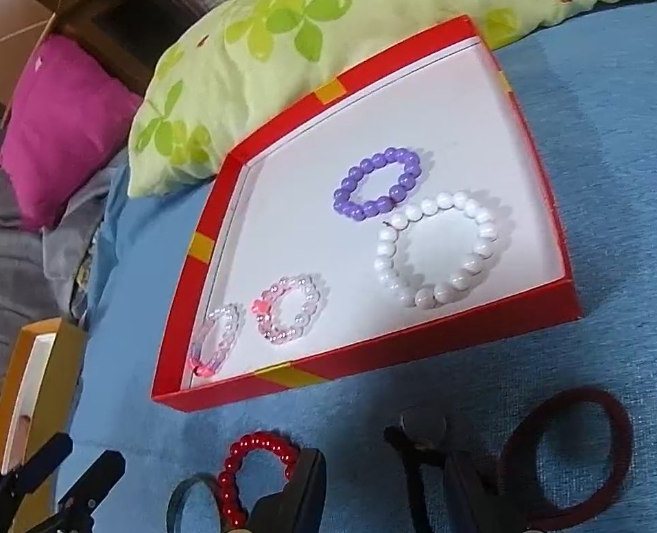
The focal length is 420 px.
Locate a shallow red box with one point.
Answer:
[372, 357]

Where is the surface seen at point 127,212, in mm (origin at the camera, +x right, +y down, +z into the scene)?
(-332, -102, 642)

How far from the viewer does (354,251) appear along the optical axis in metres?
0.25

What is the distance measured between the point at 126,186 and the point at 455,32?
590mm

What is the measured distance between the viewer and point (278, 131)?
40.1cm

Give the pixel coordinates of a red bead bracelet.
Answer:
(234,470)

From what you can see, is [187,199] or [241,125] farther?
[187,199]

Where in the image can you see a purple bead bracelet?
(351, 196)

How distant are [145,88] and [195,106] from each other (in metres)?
0.58

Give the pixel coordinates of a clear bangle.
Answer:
(180,498)

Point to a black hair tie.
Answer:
(420, 525)

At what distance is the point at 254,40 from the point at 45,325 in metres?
0.54

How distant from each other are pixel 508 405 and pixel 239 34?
42.1cm

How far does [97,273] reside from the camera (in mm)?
626

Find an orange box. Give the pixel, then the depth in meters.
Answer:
(63, 361), 0.528 meters

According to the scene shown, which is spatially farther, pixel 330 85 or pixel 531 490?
pixel 330 85

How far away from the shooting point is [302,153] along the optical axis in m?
0.36

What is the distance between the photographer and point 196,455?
0.823 ft

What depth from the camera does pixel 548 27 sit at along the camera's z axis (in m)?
0.27

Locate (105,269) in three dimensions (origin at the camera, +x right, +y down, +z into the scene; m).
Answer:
(-0.370, -0.011, 0.634)

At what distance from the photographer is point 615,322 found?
0.13m

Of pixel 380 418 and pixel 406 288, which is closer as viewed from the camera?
pixel 380 418

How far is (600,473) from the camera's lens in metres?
0.11
